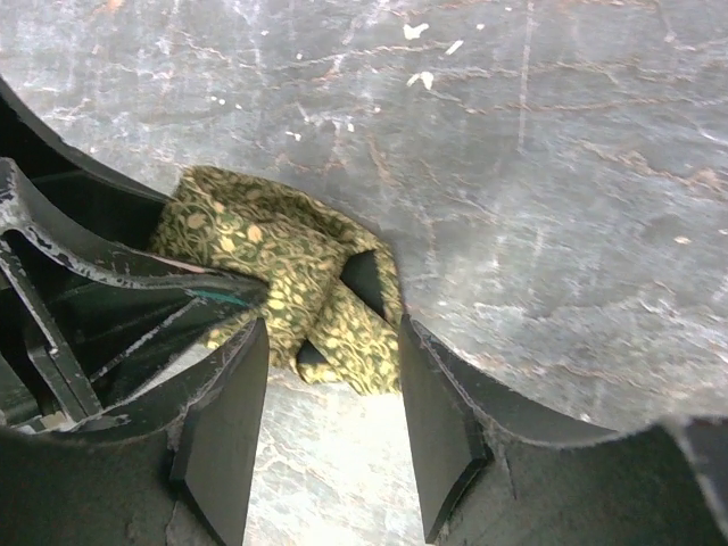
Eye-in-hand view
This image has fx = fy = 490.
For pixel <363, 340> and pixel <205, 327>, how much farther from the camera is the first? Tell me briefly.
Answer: About 3.9 centimeters further away.
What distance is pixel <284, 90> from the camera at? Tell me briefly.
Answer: About 26.1 centimeters.
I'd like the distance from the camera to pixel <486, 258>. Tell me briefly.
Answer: It's 21.0 centimeters away.
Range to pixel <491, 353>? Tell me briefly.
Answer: I'd say 20.8 centimeters.
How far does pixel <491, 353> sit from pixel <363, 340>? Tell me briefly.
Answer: The distance is about 5.6 centimeters.
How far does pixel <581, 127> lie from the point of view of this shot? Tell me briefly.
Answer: It's 19.6 centimeters away.
